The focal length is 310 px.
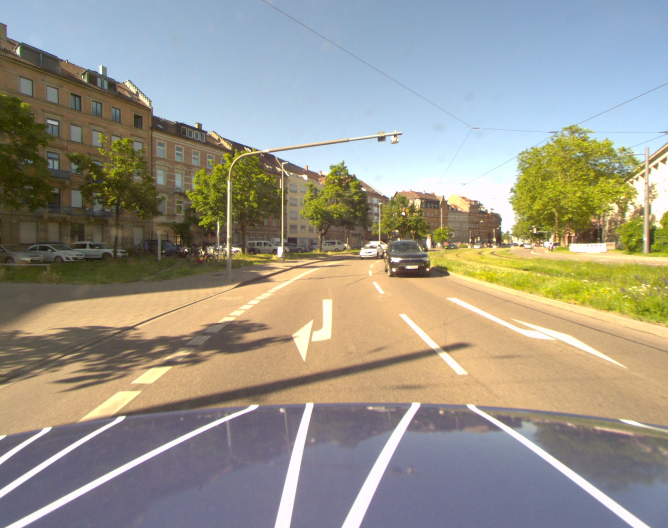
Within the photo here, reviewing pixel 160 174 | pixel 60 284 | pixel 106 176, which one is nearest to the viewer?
pixel 60 284

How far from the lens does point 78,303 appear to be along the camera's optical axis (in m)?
8.19

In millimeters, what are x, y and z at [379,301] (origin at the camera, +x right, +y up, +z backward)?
(1271, -1083, -9388)

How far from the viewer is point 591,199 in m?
42.7

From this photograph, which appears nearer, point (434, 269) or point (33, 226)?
point (434, 269)

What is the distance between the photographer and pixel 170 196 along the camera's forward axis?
39606 millimetres

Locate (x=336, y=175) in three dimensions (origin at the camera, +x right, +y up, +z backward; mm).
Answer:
(27, 11863, -41818)

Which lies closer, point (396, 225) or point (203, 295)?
point (203, 295)

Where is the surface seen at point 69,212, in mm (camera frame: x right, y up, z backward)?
(-27455, 5287, -30073)

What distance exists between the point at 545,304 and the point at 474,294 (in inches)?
92.7

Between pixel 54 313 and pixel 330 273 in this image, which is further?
pixel 330 273

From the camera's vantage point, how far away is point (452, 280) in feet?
45.2

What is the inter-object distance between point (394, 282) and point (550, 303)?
20.4 ft

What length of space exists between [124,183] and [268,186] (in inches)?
575

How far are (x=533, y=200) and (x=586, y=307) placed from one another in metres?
48.2

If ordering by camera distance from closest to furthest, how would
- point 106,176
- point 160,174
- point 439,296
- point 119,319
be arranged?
point 119,319
point 439,296
point 106,176
point 160,174

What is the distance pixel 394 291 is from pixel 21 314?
33.5ft

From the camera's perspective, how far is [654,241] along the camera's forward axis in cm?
2838

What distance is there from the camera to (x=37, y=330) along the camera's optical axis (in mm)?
5790

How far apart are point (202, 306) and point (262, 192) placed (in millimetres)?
21523

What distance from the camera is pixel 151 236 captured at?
123ft

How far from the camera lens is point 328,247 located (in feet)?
170

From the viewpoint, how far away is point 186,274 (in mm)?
14817
